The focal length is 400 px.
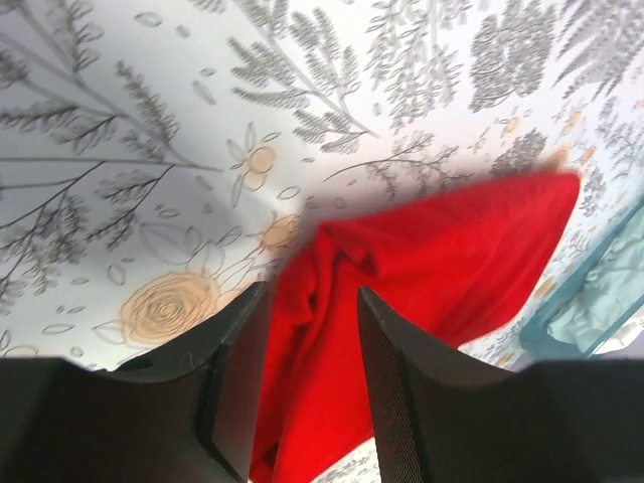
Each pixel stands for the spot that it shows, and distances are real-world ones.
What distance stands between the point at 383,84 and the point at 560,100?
0.517 ft

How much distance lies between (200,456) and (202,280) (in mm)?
101

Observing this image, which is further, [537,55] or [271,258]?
[537,55]

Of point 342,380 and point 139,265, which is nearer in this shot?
point 139,265

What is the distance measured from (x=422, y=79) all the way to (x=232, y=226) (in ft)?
0.330

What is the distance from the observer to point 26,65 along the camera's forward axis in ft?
0.299

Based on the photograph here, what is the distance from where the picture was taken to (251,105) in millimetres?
129

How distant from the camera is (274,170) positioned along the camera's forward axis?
150 millimetres

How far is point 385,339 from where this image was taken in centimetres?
9.1

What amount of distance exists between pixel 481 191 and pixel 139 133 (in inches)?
7.23

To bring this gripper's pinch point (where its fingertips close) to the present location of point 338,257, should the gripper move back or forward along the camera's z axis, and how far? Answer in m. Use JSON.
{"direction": "forward", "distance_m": 0.024}

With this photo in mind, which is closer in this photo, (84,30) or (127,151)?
(84,30)

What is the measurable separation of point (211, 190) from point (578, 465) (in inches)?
5.09

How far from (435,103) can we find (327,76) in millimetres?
65

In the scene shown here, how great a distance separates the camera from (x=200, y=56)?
11.2 centimetres

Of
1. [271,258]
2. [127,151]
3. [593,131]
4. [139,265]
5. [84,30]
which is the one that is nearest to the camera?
[84,30]

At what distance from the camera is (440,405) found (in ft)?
0.165

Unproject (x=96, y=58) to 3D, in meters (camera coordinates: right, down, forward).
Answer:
(-0.055, -0.047, 0.098)

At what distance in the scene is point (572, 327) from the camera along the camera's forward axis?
26.10 inches

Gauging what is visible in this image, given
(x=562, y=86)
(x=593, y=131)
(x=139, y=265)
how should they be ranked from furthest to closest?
(x=593, y=131), (x=562, y=86), (x=139, y=265)

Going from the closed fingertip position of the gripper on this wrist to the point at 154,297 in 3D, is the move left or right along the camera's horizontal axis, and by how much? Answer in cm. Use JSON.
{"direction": "left", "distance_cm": 6.1}

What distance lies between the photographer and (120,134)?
0.367 feet

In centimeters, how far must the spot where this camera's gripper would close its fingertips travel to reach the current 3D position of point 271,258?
3.6

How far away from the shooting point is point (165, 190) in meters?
0.130

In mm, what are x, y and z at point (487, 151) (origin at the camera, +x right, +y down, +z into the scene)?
(102, -55, 230)

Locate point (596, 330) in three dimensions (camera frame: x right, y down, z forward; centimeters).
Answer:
(47.1, 14.3, 65.2)

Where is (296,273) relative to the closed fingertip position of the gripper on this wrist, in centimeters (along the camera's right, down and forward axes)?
(-0.7, -0.5, 3.1)
